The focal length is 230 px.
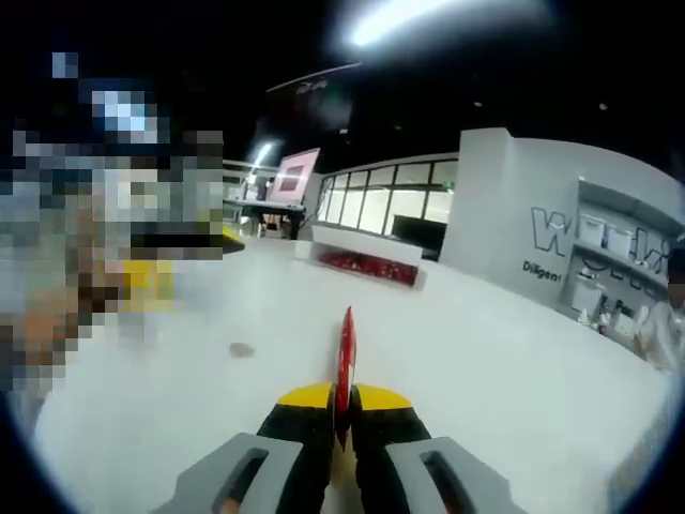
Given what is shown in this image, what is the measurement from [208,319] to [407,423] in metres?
0.188

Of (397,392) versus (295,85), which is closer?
(397,392)

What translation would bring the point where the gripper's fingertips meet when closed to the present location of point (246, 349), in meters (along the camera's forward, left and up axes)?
(0.028, 0.086, -0.002)

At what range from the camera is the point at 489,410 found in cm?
11.6

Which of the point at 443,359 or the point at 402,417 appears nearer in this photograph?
the point at 402,417

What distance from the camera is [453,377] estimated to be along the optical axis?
16.0 centimetres

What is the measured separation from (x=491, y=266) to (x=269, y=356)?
2.595 m

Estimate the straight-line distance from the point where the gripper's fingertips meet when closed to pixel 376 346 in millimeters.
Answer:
76

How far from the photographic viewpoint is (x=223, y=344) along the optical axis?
0.500ft

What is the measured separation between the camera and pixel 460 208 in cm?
242.2

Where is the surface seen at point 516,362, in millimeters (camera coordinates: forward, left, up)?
(187, -195, -99)

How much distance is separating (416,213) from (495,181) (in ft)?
5.561

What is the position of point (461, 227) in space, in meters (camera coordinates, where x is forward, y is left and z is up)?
(2.421, -1.413, 0.571)

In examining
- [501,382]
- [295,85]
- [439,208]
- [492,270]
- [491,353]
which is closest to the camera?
[501,382]

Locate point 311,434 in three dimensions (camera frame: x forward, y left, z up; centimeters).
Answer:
(6.7, 1.2, -5.8)

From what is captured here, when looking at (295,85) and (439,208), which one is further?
(439,208)

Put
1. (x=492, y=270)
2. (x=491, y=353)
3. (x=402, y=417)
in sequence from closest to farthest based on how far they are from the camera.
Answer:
1. (x=402, y=417)
2. (x=491, y=353)
3. (x=492, y=270)

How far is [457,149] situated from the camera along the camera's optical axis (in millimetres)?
2845

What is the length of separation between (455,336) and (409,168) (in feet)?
13.834

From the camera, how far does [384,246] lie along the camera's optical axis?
46.1cm

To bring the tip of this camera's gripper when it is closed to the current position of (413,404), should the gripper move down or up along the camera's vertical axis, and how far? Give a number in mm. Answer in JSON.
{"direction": "down", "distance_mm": 30}

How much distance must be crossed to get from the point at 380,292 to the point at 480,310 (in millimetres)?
204

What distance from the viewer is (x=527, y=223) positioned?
1774 mm

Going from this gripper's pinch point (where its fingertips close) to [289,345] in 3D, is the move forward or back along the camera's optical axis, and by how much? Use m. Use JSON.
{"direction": "forward", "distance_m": 0.048}

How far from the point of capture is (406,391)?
0.140m

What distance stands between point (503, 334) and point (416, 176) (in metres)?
3.989

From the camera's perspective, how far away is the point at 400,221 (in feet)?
11.973
